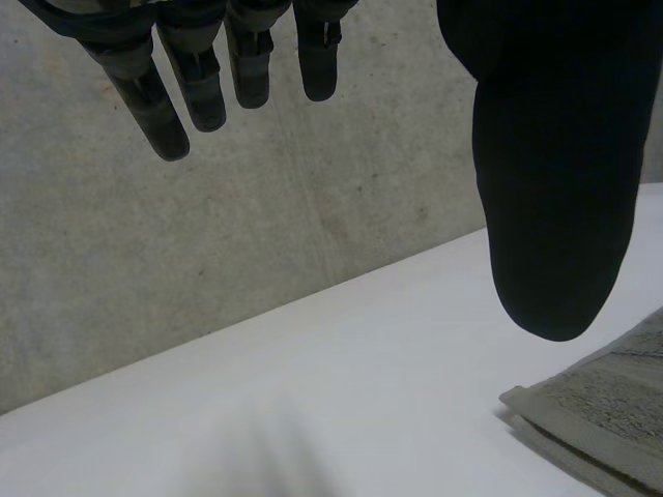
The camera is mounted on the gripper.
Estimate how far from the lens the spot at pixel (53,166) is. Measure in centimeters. 57.6 cm, roughly.
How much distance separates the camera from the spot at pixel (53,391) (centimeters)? It's 59.6 cm away.
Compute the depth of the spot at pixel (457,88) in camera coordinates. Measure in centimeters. It's roughly 79.8 cm from the lens.
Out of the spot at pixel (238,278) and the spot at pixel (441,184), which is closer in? The spot at pixel (238,278) is closer to the camera.
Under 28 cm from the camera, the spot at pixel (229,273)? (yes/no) no
